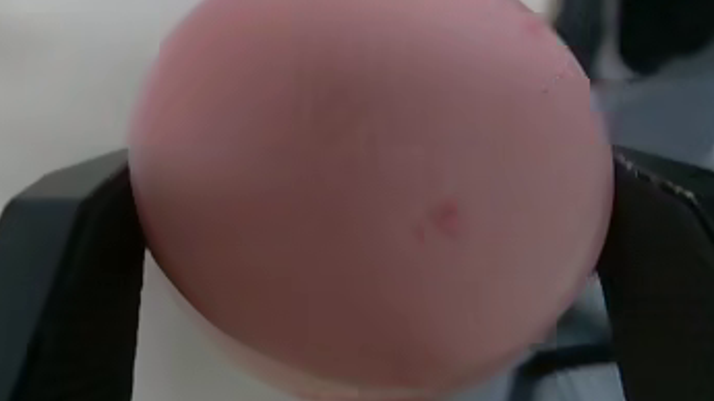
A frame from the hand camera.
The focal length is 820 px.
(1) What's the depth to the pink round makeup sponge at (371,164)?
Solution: ~80 mm
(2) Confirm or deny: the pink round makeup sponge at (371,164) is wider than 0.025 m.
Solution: yes
